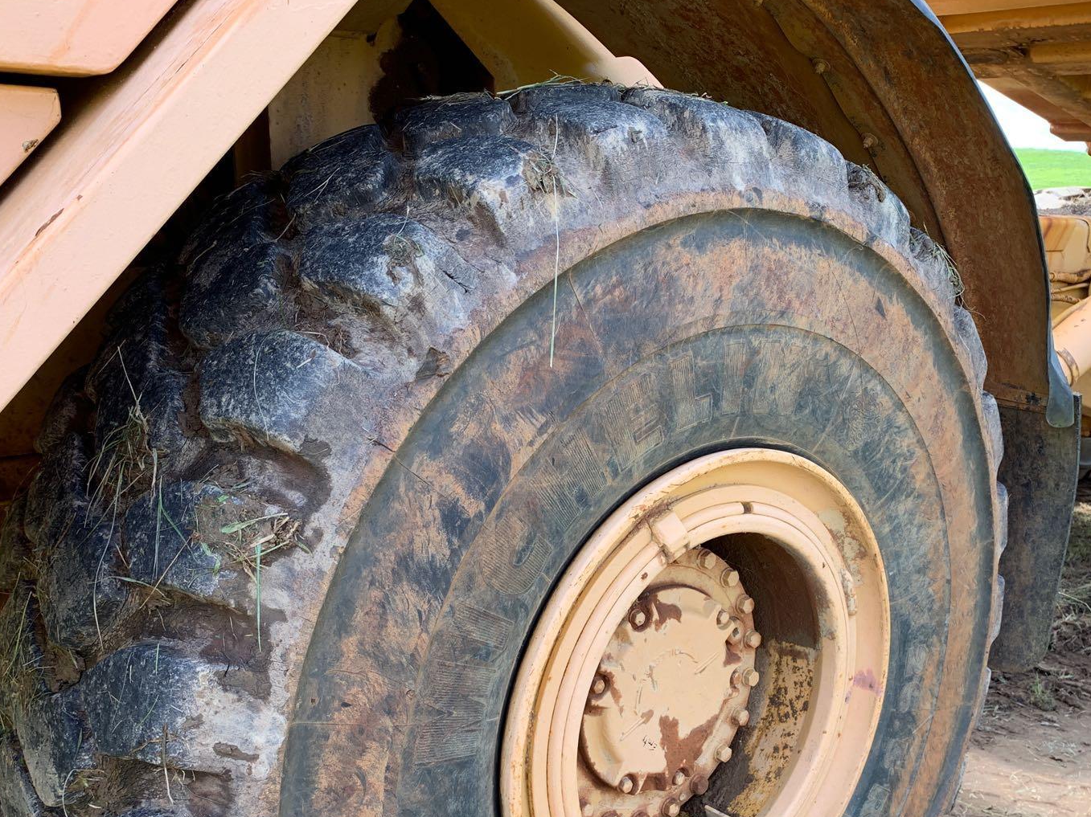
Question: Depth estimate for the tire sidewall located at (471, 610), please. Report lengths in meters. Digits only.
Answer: 1.943

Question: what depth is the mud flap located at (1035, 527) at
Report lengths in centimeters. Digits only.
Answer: 301.4

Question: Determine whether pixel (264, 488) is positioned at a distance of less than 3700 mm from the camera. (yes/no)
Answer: yes

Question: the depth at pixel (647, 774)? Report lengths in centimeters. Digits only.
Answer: 229.8

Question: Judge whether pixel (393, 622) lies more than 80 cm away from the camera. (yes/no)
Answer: yes

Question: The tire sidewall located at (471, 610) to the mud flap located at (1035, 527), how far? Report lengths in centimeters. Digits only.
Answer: 144.7

